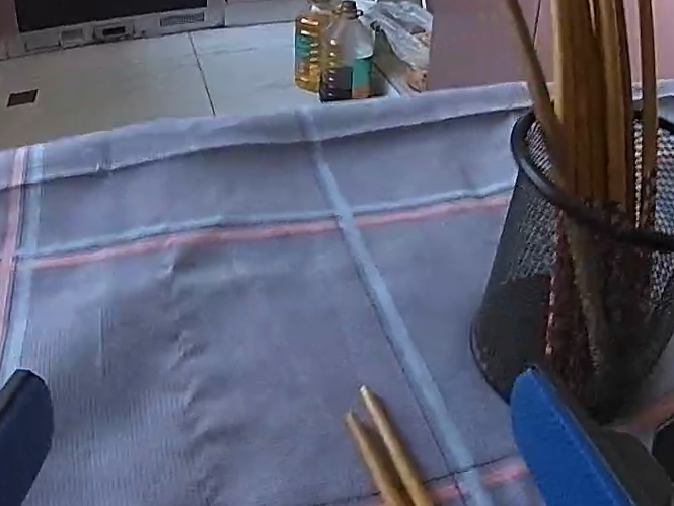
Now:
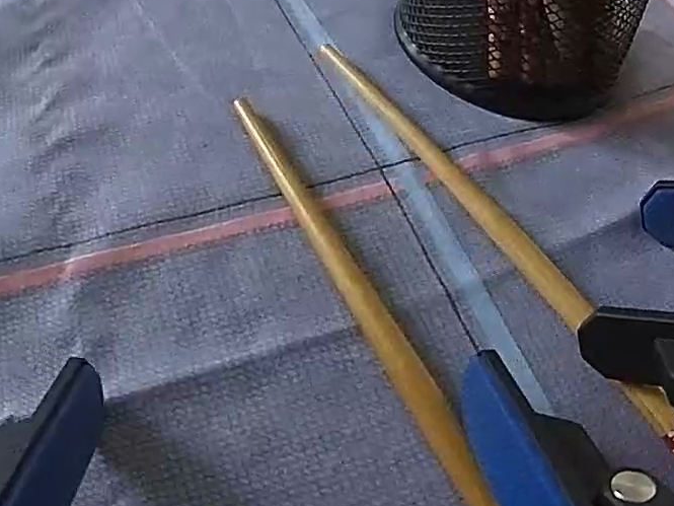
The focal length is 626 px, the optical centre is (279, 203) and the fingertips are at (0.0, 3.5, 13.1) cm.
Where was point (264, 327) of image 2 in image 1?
out of view
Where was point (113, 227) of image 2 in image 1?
out of view
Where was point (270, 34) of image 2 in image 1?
[370, 346]
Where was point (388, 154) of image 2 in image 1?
[459, 462]
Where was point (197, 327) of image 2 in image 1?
out of view
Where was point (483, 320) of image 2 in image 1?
out of view
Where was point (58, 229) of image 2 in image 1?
out of view
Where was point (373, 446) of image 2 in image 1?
out of view
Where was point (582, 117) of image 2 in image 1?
[612, 420]
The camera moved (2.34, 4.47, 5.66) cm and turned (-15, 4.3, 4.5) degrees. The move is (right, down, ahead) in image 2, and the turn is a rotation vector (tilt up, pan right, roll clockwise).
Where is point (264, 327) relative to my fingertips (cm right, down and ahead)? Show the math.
In image 1: out of view, so can't triangulate
Estimated depth ≈ 13.4 cm
Right of the camera = (x - centre x) · depth / focal length = (264 - 279) · 13.4 / 626 = -0.3 cm
Down from the camera = (y - centre y) · depth / focal length = (327 - 203) · 13.4 / 626 = 2.7 cm
Offset = (right, down, depth) - fingertips = (-0.3, 2.7, 13.4) - (0.0, 3.5, 13.1) = (-0.3, -0.8, 0.3) cm
Would closing now pinch that exact spot? maybe
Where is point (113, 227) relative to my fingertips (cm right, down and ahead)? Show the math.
In image 1: out of view, so can't triangulate
Estimated depth ≈ 15.0 cm
Right of the camera = (x - centre x) · depth / focal length = (113 - 279) · 15.0 / 626 = -4.0 cm
Down from the camera = (y - centre y) · depth / focal length = (227 - 203) · 15.0 / 626 = 0.6 cm
Offset = (right, down, depth) - fingertips = (-4.0, 0.6, 15.0) - (0.0, 3.5, 13.1) = (-4.0, -2.9, 1.9) cm
Would closing now pinch that exact spot? no
